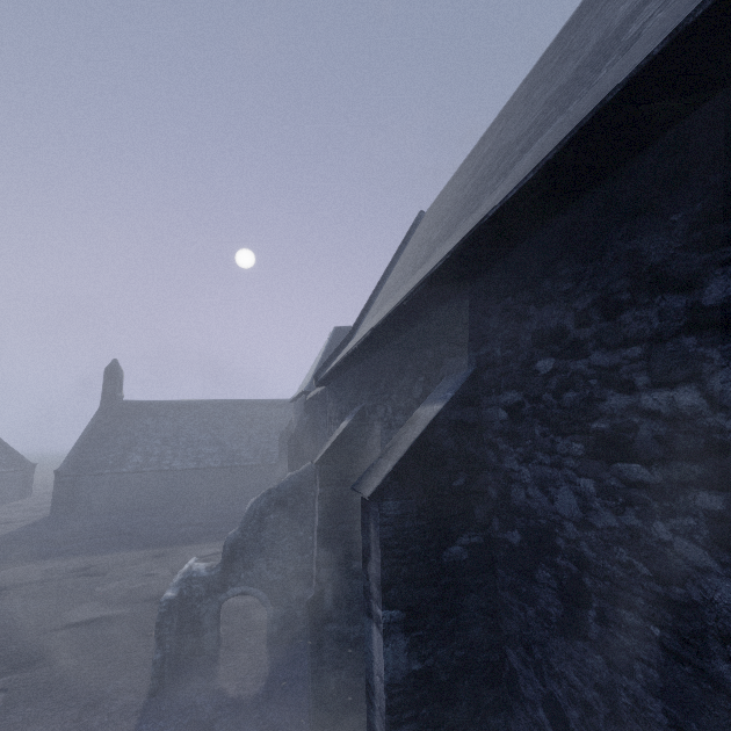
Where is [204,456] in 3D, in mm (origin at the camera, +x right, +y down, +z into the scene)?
(-13873, 7851, 32117)

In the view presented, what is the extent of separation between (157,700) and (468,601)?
27.7 feet

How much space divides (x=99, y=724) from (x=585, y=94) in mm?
12454

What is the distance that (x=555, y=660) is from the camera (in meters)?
2.72

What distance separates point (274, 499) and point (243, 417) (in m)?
28.6

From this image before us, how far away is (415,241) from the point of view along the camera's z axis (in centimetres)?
1091

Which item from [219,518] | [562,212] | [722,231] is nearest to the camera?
[722,231]

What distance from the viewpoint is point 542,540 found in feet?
9.36

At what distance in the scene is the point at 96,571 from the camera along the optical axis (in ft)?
51.1

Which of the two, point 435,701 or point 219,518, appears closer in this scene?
point 435,701

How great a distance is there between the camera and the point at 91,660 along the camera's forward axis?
30.4ft

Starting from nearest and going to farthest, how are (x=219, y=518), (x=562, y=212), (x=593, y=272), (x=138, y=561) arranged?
1. (x=593, y=272)
2. (x=562, y=212)
3. (x=138, y=561)
4. (x=219, y=518)

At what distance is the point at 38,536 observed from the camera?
2168cm

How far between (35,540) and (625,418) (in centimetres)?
2905

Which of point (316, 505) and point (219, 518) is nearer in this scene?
point (316, 505)

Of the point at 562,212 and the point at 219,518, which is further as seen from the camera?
the point at 219,518

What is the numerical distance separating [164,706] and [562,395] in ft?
32.8

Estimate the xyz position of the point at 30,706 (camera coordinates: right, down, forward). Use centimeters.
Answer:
(-694, 706, 775)

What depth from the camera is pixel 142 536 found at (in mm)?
20894

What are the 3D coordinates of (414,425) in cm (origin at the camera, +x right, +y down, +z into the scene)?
(51, 61, 382)

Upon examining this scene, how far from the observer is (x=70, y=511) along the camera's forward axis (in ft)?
92.2

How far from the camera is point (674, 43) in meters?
1.48

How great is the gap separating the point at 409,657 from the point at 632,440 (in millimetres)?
2536
